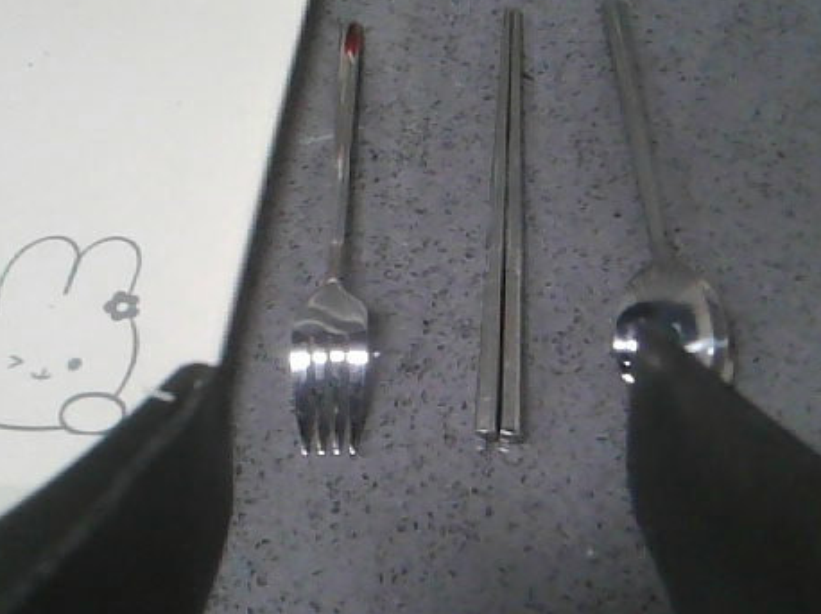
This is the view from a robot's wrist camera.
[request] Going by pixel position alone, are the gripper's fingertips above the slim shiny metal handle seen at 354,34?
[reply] No.
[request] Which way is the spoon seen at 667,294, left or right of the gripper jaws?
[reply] The answer is right.
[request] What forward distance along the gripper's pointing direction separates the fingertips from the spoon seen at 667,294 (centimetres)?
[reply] Estimated 16.2 cm.
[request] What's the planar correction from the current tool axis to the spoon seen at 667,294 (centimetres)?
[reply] The gripper should go 7.8 cm to the right and 6.7 cm down.
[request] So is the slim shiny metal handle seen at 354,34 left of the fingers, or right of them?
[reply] From what I can see, left.
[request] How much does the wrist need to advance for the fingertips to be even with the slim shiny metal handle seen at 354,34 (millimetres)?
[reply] I'd say 269 mm.
